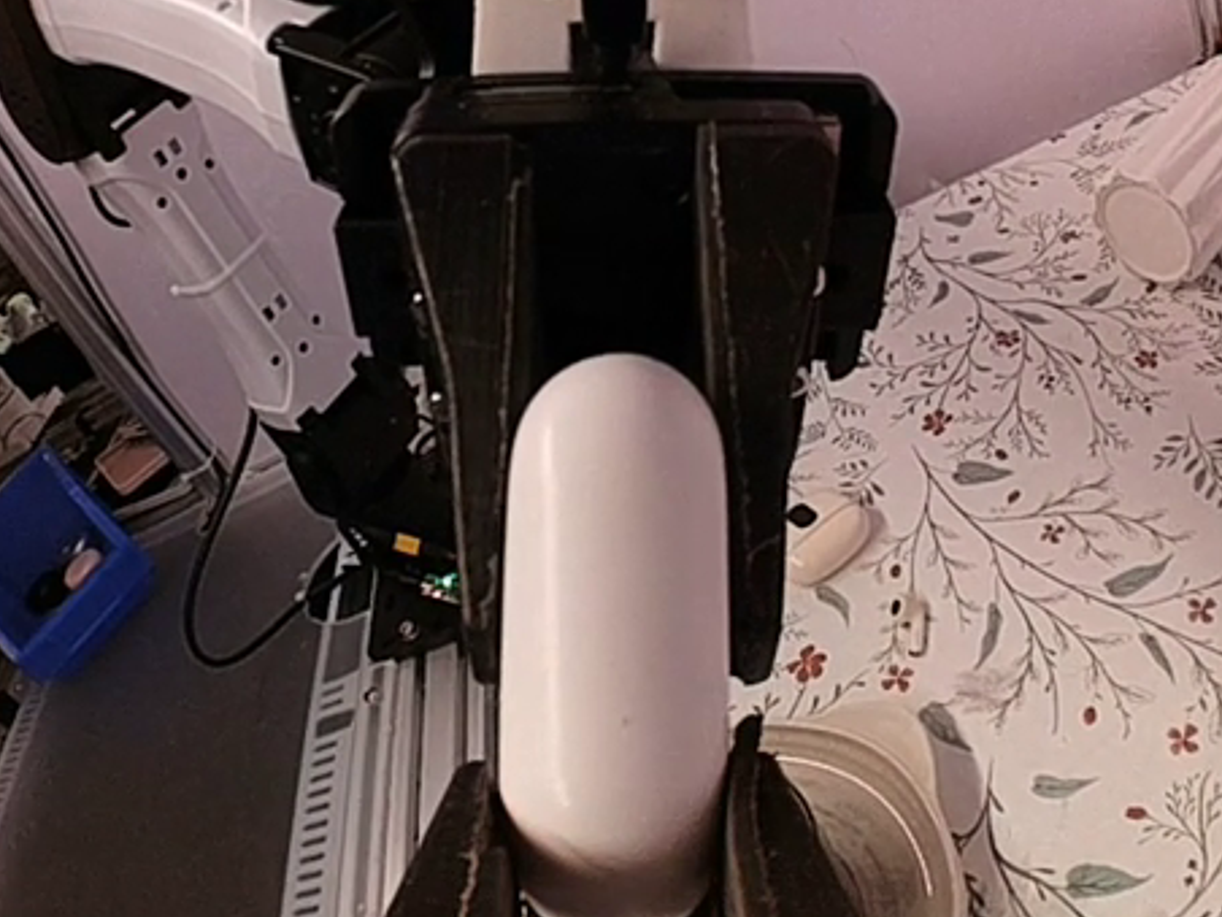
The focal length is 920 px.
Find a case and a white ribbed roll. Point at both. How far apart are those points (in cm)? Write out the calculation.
Case: pixel (609, 628), depth ≈ 8.6 cm
White ribbed roll: pixel (1215, 152), depth ≈ 44.7 cm
Offset across the image ≈ 37.4 cm
Depth offset = 44.7 - 8.6 = 36.1 cm
Distance = √(offset across the image² + depth offset²) = √(37.4² + 36.1²) = 52.0 cm
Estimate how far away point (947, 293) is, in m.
0.583
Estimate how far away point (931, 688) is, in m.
0.367
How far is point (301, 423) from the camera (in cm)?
51.0
